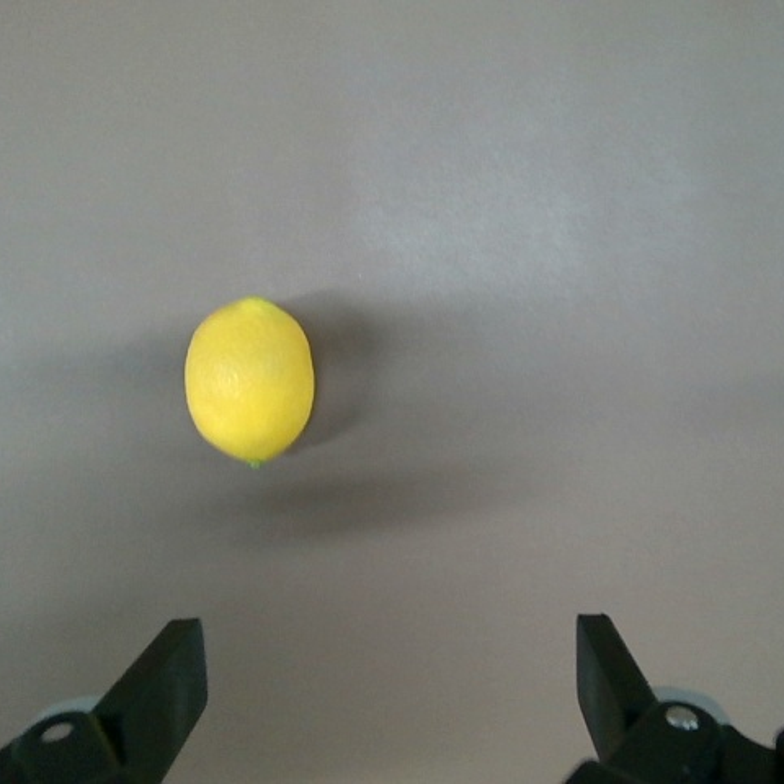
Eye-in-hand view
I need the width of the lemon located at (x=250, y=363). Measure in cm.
6.3 centimetres

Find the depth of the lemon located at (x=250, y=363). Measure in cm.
30.4 centimetres

